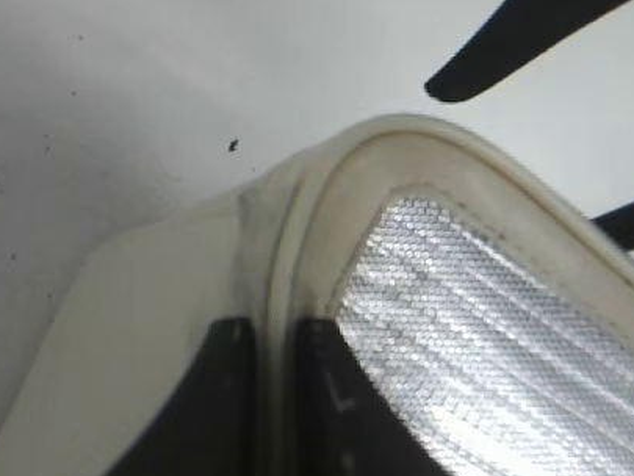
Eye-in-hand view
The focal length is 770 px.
Between the point at (55, 271) and the point at (241, 470), which is further from where the shot was taken? Answer in a sentence. -> My answer is the point at (55, 271).
In terms of depth, which comes first from the camera: the point at (564, 348) or the point at (127, 174)? Answer in a sentence. -> The point at (564, 348) is the nearer one.
Could you check which is nearer to the camera, the point at (177, 454) or the point at (163, 10)? Answer in a sentence. -> The point at (177, 454) is in front.
How far into the scene is the point at (60, 279), counting from the camera? Answer in a sentence. -> It's about 243 millimetres away.
Distance, the point at (127, 174) to the point at (163, 10)? Tell me briefly. -> Estimated: 63 millimetres.
Measure the point at (60, 279) to the point at (564, 348), straight line. Tell me briefly. -> Approximately 161 millimetres.
